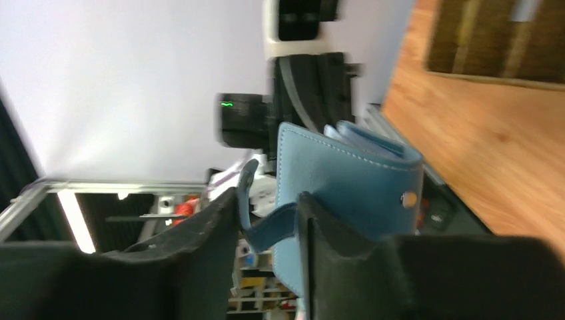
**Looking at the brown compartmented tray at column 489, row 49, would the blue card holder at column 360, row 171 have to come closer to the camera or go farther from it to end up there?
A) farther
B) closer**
A)

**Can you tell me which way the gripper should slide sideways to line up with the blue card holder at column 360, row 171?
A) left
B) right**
B)

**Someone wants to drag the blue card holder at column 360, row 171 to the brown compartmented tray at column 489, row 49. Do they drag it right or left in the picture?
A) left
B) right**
B)

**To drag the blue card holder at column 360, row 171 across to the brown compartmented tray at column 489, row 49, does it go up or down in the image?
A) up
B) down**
A)

